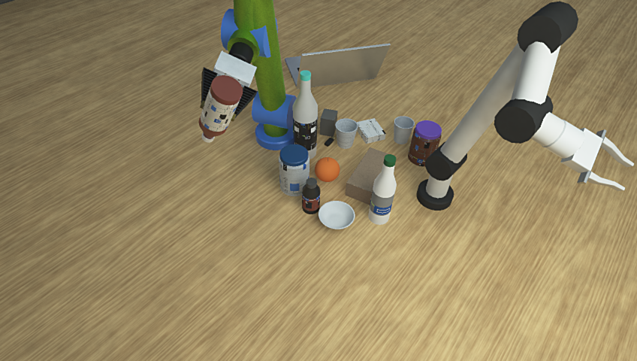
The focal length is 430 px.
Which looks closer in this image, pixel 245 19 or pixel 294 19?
pixel 245 19

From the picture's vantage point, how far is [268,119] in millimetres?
1362

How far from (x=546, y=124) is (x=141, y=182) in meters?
1.101

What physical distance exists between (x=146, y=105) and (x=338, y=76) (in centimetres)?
72.7

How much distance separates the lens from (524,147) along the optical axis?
1481mm

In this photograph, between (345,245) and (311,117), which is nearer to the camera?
(345,245)

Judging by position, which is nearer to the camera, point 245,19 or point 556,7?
point 556,7

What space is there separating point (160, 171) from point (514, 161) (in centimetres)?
114.9

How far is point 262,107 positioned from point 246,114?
0.763 ft

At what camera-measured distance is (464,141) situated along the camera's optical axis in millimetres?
1081

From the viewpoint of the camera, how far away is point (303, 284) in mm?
1089

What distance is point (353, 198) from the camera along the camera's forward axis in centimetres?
129.4

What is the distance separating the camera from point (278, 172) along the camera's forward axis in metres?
1.364

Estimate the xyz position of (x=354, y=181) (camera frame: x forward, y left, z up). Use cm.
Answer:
(126.7, -10.5, -0.3)

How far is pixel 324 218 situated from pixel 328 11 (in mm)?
1339

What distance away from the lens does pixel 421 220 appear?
4.083 ft

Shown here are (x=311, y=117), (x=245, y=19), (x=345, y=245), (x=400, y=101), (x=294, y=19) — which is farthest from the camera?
(x=294, y=19)

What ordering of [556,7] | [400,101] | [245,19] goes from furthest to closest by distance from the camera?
[400,101]
[245,19]
[556,7]

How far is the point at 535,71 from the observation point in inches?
32.47

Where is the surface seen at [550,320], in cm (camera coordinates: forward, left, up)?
(104.0, -55.9, -33.8)

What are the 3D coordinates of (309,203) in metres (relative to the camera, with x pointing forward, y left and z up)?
(1.215, 0.024, -0.065)

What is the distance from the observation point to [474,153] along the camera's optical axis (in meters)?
1.452

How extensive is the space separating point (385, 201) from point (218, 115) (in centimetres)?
49.5
